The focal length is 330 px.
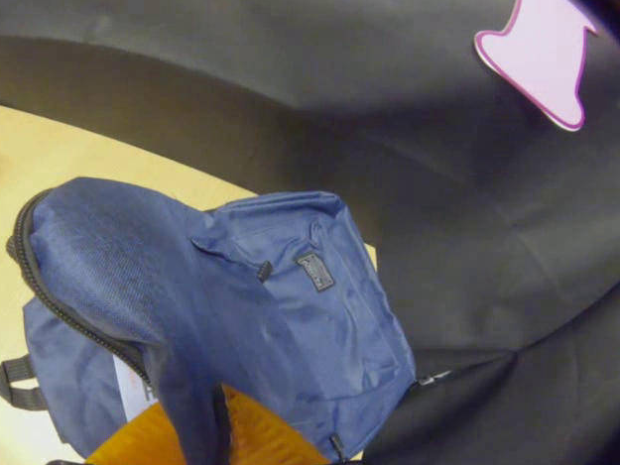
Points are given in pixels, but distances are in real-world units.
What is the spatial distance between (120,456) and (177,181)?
390mm

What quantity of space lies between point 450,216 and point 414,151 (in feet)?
0.37

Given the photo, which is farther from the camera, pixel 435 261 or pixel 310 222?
pixel 435 261

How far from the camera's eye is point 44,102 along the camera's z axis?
0.34 metres

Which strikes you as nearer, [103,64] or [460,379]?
[103,64]

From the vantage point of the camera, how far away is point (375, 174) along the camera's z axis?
38.3 centimetres

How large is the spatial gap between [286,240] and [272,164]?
0.445ft

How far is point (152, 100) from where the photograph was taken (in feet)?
1.11

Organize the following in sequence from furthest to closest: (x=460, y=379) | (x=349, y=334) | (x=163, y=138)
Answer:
(x=460, y=379), (x=163, y=138), (x=349, y=334)

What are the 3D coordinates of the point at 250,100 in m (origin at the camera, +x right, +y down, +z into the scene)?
(-0.054, -0.166, 0.332)

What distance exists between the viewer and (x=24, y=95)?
32.4cm

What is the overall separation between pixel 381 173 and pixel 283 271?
0.599 feet

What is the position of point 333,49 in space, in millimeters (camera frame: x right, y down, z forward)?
(42, -206, 281)

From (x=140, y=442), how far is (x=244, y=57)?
362mm

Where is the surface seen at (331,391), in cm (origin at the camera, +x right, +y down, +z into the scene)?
(2.8, 14.7, 24.7)

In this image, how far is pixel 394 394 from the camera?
267 mm

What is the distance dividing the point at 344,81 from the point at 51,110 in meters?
0.42

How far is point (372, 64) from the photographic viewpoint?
0.29 meters

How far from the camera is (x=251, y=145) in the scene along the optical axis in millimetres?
383

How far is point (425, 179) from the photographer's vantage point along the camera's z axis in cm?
37.3

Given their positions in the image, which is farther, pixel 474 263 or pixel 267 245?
pixel 474 263

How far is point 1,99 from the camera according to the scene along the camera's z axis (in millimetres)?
325

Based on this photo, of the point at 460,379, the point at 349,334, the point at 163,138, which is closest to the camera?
the point at 349,334
